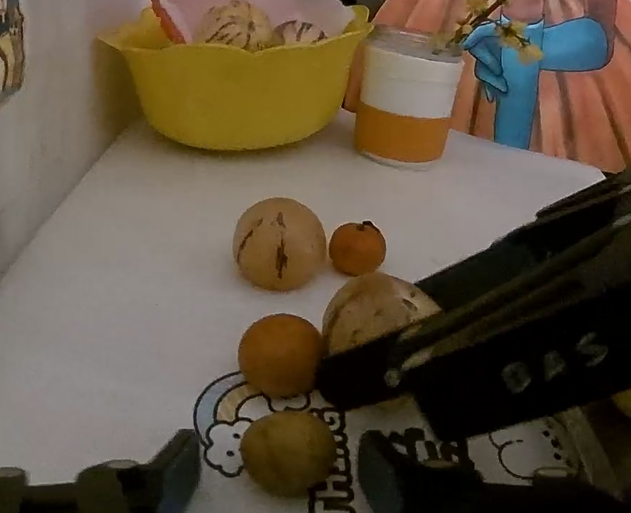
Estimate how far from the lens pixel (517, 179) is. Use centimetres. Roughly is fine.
44 centimetres from the camera.

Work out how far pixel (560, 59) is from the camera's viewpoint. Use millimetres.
Its depth is about 710 millimetres.

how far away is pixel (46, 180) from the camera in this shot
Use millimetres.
Pixel (46, 180) sits about 286 millimetres away.

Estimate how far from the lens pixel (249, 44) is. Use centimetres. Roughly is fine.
Somewhere near 32 centimetres.

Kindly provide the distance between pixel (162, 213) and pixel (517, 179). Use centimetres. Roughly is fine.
That's roughly 30 centimetres.

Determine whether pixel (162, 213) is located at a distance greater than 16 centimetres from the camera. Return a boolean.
True

